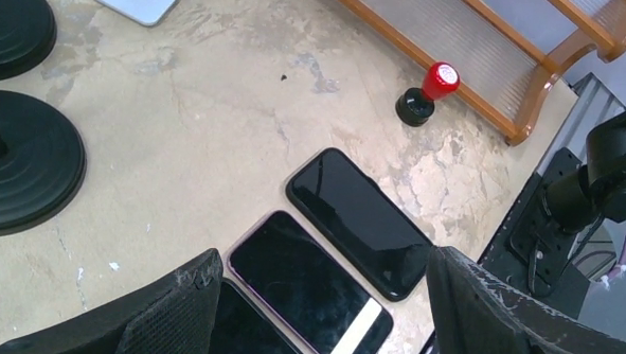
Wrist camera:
Q1. What distance separates the surface at 70,34 from the surface at 528,4? I need it in cm.
A1. Approximately 60.4 centimetres.

Q2. Tell me if the surface at 578,109 is nearer to the camera than 30 centimetres.
A2. No.

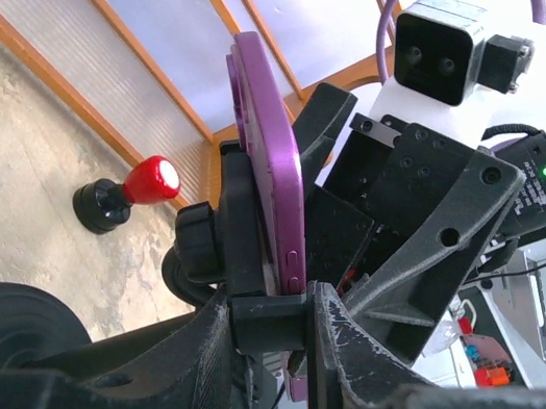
Q3. What distance separates the surface at 137,238 from the surface at 456,30? I need it in cm.
A3. Approximately 31.3 centimetres.

Q4. Tell me if the surface at 456,30 is nearer to the camera than 40 centimetres.
A4. Yes.

